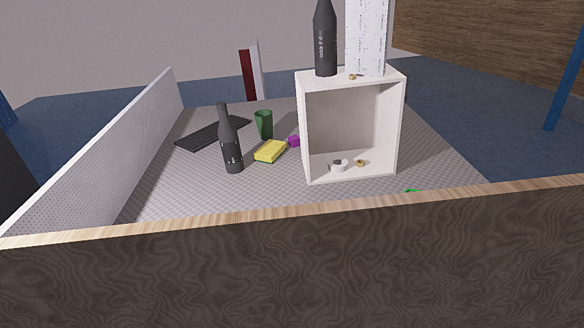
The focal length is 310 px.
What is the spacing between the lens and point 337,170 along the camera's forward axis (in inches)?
36.28

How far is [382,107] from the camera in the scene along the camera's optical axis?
926 mm

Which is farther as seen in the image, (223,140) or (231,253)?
(223,140)

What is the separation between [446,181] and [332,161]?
325 millimetres

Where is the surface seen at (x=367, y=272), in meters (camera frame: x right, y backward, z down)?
(0.100, -0.407, 0.145)

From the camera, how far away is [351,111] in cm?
95.9

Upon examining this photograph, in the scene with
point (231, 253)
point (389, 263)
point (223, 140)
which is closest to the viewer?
point (231, 253)

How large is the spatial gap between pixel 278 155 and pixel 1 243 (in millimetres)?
765

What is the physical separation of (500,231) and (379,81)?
0.470m

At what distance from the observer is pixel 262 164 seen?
1020mm

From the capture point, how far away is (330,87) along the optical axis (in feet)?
2.456

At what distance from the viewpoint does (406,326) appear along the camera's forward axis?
1.591 ft

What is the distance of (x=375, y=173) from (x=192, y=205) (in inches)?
21.18

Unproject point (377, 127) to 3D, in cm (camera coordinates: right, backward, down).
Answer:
(27.7, -99.3, -12.1)

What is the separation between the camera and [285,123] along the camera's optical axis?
127.7cm

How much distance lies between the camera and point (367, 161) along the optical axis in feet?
3.160

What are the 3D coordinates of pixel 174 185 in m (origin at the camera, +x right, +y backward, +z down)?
(-0.372, -0.962, 0.067)

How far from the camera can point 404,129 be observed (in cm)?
114.0

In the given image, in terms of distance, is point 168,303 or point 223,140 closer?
point 168,303

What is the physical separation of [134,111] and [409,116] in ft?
3.355

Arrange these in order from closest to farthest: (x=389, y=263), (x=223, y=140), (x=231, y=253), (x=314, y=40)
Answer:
(x=231, y=253)
(x=389, y=263)
(x=314, y=40)
(x=223, y=140)

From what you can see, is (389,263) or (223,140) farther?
(223,140)

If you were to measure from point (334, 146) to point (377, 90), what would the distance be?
223 mm
